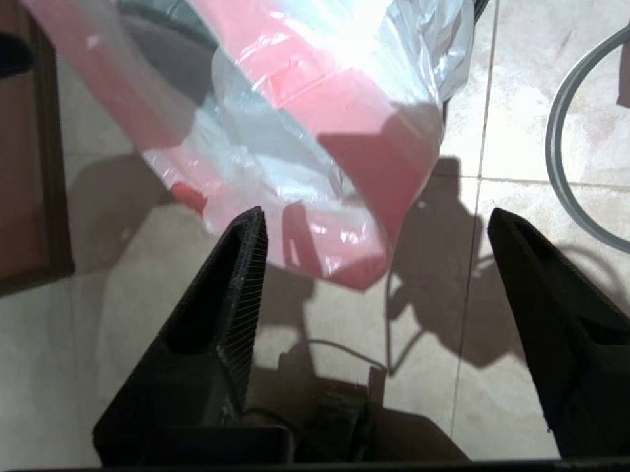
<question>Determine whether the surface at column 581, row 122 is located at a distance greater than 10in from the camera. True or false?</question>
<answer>true</answer>
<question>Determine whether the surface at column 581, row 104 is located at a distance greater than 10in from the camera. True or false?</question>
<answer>true</answer>
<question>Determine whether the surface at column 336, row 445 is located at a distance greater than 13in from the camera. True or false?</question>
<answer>true</answer>
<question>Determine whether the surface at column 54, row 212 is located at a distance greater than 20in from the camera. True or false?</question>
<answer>true</answer>
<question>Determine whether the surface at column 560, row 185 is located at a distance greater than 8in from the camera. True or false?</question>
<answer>true</answer>
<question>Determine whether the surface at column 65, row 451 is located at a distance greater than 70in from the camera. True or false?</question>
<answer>false</answer>
